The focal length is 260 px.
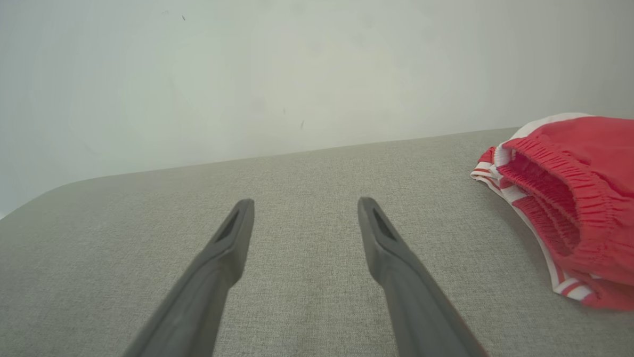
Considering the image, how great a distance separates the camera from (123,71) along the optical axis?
57.2cm

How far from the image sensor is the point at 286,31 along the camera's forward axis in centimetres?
51.4

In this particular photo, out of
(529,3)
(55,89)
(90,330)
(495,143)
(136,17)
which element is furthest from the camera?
(55,89)

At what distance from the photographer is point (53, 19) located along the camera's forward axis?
1.737 ft

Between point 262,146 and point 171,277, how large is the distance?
1.422ft

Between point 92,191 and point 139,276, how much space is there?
31.1 cm

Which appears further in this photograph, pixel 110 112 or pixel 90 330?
pixel 110 112

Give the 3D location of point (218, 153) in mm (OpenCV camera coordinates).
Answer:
(-244, -60, 651)

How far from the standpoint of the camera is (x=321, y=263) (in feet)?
0.72

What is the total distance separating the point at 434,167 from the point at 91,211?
19.22 inches

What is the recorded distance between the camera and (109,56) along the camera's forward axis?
0.56 metres

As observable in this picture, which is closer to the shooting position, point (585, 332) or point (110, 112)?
point (585, 332)

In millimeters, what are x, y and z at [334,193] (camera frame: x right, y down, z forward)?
(21, 18, 309)

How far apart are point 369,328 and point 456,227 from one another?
125 mm

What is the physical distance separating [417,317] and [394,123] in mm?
558

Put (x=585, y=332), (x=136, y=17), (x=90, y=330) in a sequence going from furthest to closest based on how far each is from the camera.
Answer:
(x=136, y=17)
(x=90, y=330)
(x=585, y=332)

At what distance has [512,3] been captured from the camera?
463 mm

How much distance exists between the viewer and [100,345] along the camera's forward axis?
0.619 feet

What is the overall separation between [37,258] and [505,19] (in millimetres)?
802

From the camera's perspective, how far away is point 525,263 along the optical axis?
0.19 meters

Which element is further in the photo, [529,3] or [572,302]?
[529,3]

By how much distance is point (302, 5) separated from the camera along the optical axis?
493 millimetres

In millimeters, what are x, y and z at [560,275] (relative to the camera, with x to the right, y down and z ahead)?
(173, 68, 173)
